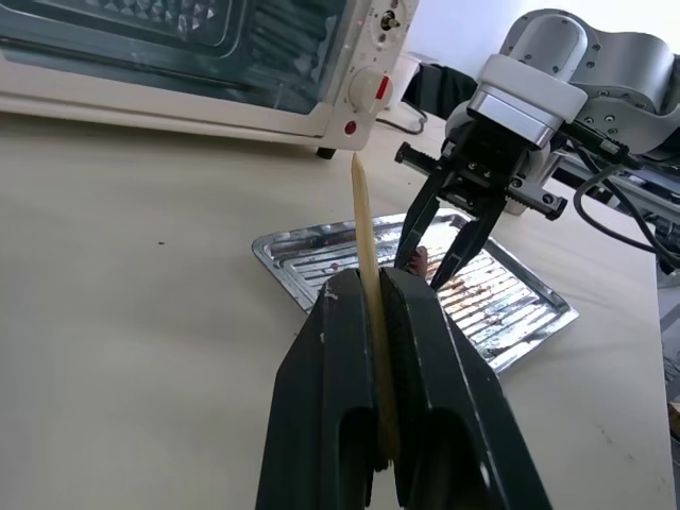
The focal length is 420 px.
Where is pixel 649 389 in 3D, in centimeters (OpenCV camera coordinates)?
(21.8, 9.1, 28.0)

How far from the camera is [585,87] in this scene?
0.866ft

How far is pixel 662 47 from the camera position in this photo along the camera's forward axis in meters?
0.26

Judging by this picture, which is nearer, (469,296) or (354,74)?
(469,296)

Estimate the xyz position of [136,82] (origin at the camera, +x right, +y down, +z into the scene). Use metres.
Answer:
(-0.134, -0.119, 0.281)

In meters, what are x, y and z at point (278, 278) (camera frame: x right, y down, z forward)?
(-0.029, 0.012, 0.219)

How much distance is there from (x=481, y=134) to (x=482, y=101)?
0.04m

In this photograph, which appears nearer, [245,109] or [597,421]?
[597,421]

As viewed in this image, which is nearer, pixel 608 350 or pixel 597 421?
pixel 597 421

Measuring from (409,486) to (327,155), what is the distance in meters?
0.38

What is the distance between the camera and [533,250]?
1.445 feet

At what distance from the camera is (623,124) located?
26.8cm

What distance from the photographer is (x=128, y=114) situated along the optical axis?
286mm

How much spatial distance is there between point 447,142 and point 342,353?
0.24m

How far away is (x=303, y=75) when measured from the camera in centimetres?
34.2

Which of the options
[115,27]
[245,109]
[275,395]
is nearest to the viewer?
[275,395]

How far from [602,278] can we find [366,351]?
46.5 centimetres

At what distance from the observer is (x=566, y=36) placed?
259 millimetres

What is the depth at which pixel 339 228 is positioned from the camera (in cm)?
27.8

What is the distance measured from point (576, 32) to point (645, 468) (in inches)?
10.21

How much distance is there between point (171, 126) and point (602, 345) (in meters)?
0.36

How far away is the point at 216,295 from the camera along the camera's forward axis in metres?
0.20

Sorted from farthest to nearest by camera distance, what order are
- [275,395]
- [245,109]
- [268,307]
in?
[245,109] → [268,307] → [275,395]
